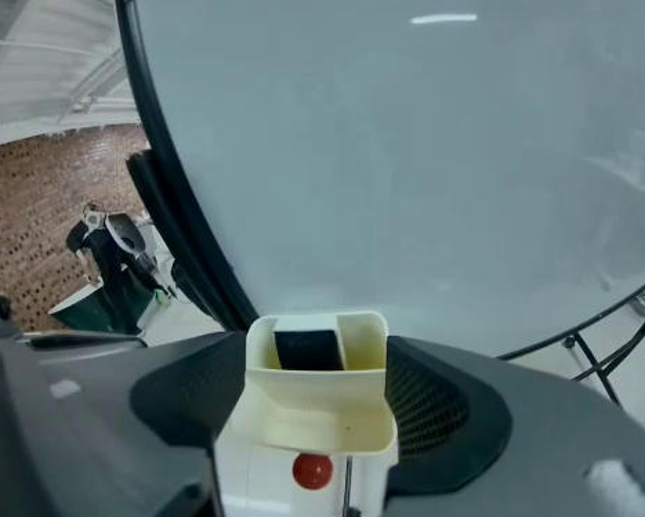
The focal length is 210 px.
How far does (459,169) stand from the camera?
0.098m

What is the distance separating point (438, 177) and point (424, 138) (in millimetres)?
23

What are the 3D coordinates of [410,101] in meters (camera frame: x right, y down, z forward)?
(0.044, -0.074, 0.080)

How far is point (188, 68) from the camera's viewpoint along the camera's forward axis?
71 millimetres

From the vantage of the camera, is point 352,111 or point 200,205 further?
point 200,205

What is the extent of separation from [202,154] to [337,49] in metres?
0.093

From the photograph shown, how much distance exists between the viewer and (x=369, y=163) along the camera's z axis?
10.1 cm

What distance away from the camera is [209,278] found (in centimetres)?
15.1

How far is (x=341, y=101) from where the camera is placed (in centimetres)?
8.3

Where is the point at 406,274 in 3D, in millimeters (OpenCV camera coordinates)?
(60, 12, 144)

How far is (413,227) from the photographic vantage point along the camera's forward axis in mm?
122

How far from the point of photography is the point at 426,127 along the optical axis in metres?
0.087

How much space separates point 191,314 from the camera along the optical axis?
6.341ft

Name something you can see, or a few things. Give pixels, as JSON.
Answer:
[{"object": "cream whiteboard box", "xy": [319, 437]}, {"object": "black eraser", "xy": [310, 349]}]

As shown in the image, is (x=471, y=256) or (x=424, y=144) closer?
(x=424, y=144)

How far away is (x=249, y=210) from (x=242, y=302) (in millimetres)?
85

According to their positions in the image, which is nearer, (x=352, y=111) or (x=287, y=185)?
(x=352, y=111)

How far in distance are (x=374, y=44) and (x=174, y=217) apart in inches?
6.08
